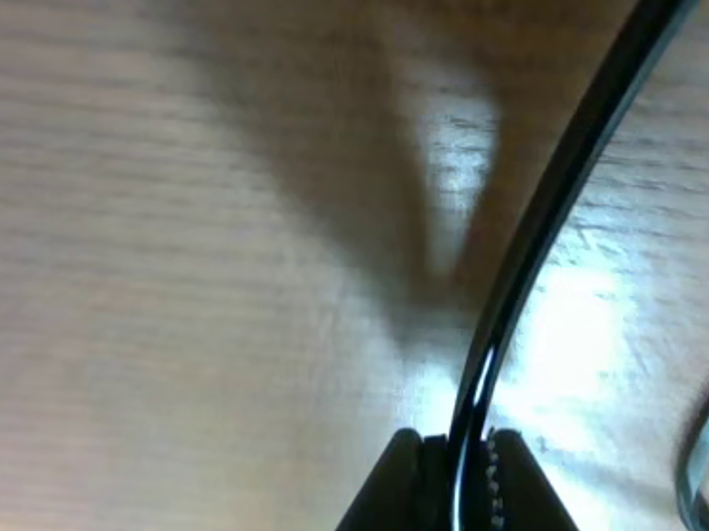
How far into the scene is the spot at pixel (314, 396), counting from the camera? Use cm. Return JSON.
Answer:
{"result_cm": 11.3}
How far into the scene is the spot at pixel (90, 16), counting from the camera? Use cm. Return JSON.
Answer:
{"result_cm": 7.2}
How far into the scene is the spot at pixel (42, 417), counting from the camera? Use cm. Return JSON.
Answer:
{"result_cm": 13.0}
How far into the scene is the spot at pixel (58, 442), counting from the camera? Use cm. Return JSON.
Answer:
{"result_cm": 13.5}
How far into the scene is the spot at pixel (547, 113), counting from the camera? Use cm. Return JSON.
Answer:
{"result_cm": 6.9}
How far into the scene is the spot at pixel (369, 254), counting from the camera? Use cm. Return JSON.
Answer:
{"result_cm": 8.8}
